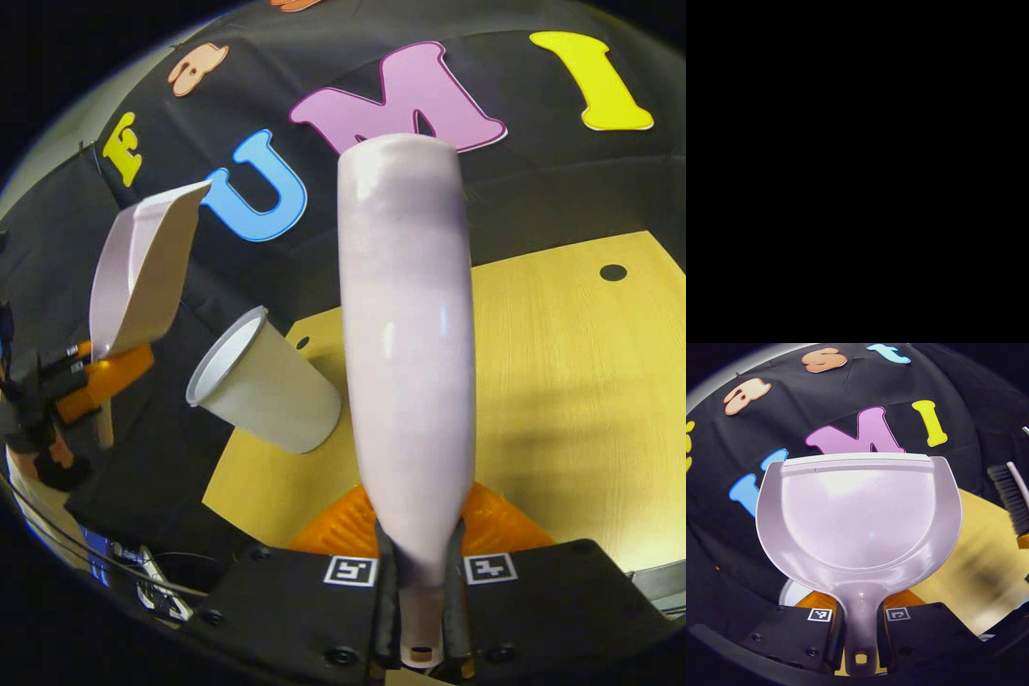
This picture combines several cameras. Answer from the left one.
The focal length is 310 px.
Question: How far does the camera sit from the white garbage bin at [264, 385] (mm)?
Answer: Roughly 486 mm from the viewpoint.

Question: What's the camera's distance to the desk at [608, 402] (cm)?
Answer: Looks like 26.5 cm.

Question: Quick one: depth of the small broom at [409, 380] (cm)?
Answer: Roughly 8.5 cm from the viewpoint.

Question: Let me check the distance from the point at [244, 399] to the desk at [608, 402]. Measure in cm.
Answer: Looks like 52.8 cm.

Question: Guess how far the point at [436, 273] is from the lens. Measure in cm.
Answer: About 8.3 cm from the camera.

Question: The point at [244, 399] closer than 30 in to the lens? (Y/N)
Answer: Y

